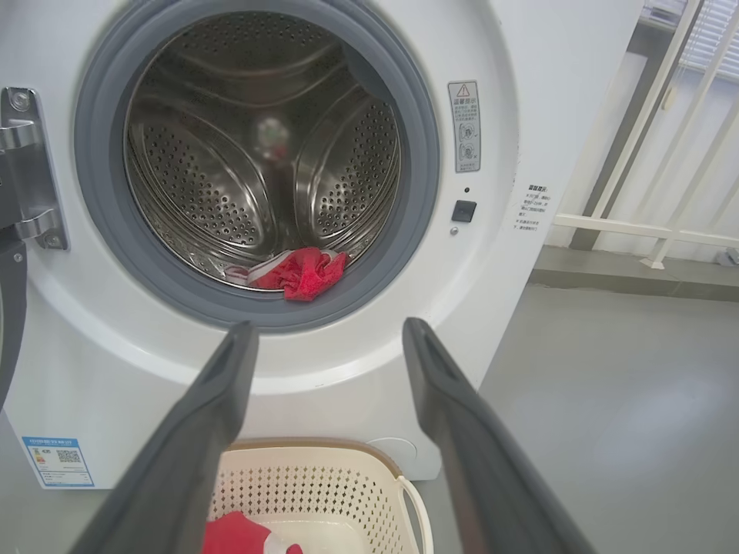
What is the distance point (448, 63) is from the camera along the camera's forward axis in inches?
13.24

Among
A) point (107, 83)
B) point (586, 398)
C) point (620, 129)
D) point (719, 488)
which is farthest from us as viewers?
point (620, 129)

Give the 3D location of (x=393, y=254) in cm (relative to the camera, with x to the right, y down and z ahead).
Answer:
(2.6, -2.4, 41.3)

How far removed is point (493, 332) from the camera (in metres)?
0.470

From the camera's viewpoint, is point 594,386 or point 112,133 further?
point 594,386

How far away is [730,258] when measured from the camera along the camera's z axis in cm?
179.5

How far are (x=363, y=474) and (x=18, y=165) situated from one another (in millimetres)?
519

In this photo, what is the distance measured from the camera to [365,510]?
20.52 inches

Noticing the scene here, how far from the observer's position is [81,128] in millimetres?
291

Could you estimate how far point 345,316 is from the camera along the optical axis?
0.443m

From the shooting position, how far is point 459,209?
40.4 centimetres

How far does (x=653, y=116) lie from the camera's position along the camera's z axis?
4.896ft

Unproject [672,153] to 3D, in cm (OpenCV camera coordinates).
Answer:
(114.5, -46.7, 151.4)

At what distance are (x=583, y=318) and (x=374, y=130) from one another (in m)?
1.010

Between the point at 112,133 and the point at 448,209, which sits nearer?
the point at 112,133

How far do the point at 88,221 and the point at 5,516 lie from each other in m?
0.465

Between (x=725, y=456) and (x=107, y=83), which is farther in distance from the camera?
(x=725, y=456)

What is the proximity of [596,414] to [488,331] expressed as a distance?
2.003 ft

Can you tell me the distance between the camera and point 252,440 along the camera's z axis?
0.473 m

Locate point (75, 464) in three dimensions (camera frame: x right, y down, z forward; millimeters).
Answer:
(-390, 250, 440)

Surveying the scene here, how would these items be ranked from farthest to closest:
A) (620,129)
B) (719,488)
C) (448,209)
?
(620,129), (719,488), (448,209)

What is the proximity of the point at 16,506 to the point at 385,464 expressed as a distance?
0.526 meters

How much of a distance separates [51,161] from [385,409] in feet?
1.493
